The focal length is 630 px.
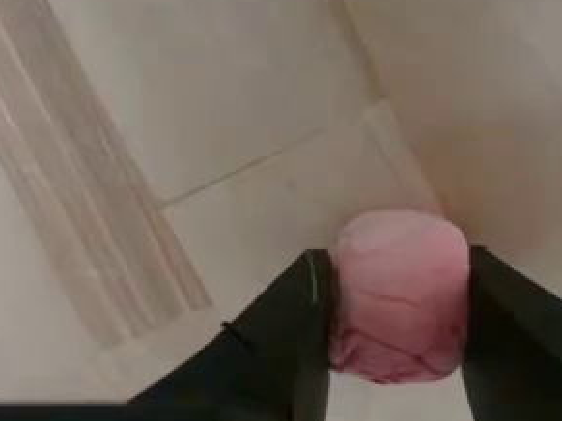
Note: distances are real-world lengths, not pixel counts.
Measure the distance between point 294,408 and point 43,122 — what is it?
2.95 inches

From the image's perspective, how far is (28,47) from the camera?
0.109m

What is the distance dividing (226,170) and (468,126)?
4.1cm

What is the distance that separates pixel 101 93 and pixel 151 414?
0.083 m

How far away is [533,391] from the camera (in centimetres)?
6.9

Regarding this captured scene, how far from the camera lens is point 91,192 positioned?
114 mm

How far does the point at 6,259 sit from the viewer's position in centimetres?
12.1

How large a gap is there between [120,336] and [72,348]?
10 mm

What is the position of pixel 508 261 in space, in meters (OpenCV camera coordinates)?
(0.039, 0.009, 0.103)

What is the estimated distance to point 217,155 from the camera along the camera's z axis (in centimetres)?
10.8

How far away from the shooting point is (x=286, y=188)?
0.351 feet

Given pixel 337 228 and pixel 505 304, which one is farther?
pixel 337 228

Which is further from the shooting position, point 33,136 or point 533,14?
point 33,136

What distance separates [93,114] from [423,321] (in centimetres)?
6.6

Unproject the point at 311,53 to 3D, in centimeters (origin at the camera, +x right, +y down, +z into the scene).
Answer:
(0.5, -2.6, 10.0)

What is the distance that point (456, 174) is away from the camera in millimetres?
101

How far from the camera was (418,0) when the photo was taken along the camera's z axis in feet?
0.309

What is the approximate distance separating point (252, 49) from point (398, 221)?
0.037 metres

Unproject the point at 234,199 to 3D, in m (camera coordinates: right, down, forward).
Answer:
(-0.008, -0.002, 0.109)

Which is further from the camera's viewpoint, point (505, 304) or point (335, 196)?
point (335, 196)

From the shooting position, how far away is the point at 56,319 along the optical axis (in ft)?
0.404
